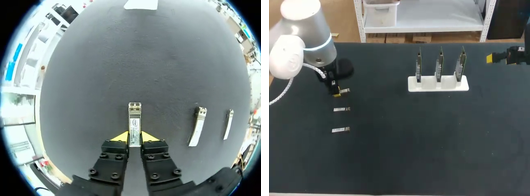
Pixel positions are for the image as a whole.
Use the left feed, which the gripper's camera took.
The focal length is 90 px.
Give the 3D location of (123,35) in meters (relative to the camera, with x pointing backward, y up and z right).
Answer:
(-0.114, 0.107, -0.019)

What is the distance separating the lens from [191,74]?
98 mm

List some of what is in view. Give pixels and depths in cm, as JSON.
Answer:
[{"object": "silver optical module", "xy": [134, 122], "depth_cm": 9.4}]

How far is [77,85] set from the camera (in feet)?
0.39

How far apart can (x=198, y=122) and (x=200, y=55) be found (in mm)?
108

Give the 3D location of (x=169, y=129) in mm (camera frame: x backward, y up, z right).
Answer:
(-97, -36, 44)

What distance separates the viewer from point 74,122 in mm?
115

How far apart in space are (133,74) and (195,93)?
0.09m

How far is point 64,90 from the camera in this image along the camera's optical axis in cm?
12.3

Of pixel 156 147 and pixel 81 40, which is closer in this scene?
pixel 156 147

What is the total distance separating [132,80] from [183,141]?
0.11 metres

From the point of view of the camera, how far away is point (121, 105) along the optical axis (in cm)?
10.7

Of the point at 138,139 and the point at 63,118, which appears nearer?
the point at 138,139

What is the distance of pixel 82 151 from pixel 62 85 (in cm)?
13.0

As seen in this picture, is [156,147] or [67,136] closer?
[156,147]

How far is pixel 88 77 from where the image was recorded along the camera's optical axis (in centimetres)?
11.7

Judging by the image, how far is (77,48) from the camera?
12.7cm

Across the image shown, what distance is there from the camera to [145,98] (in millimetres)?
104
